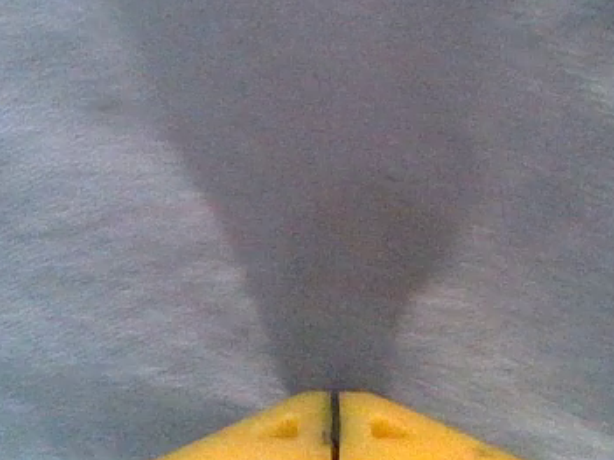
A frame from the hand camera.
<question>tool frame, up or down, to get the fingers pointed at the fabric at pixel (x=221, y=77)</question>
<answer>Go up.</answer>
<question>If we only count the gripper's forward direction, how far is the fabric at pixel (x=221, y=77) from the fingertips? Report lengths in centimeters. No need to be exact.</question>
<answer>Looks like 2 centimeters.</answer>
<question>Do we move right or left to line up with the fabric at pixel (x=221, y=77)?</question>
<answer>My answer: left.</answer>
